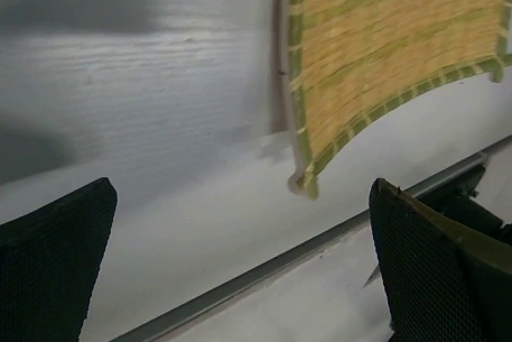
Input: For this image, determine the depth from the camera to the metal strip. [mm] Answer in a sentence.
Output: It's 240 millimetres away.
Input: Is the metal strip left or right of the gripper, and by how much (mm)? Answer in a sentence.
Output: It comes to 52 millimetres to the left.
